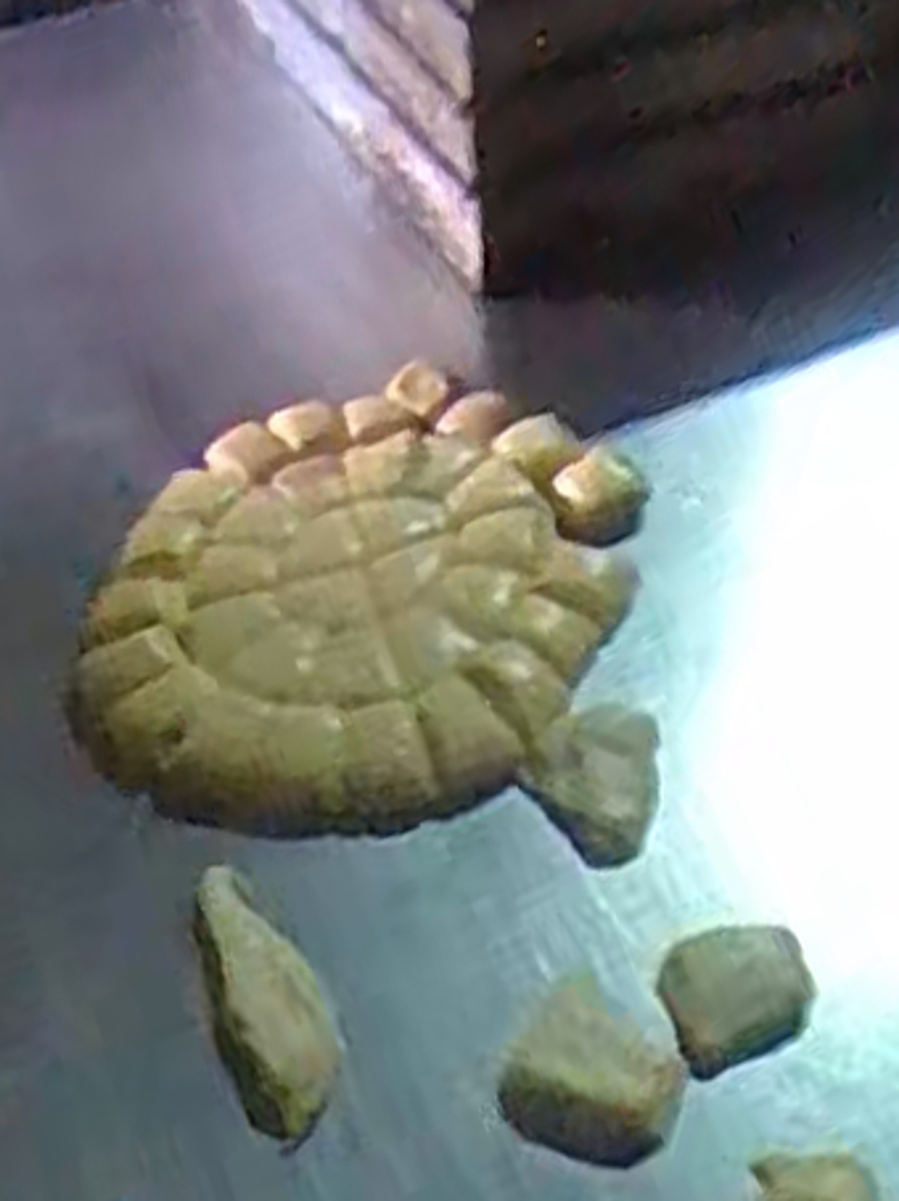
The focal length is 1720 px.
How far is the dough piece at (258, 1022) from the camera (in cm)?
60.0
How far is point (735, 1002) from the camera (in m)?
0.585
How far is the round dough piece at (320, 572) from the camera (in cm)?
72.4
